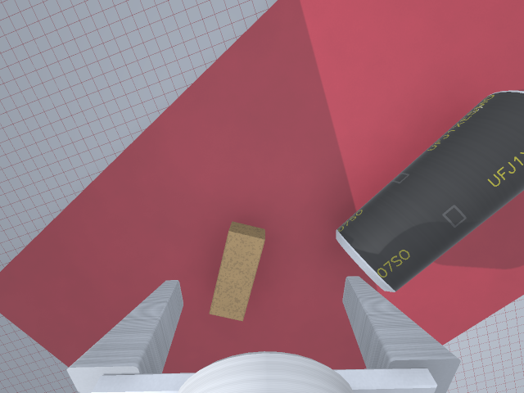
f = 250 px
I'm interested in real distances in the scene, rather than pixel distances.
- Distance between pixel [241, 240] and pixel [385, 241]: 91 millimeters
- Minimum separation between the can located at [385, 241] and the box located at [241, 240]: 49 millimeters
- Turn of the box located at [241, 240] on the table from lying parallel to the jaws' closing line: 75°
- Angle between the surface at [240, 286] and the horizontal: 0°
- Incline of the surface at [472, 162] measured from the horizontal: 38°
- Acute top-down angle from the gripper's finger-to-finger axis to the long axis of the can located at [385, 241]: 44°
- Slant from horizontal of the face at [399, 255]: 11°
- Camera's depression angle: 77°
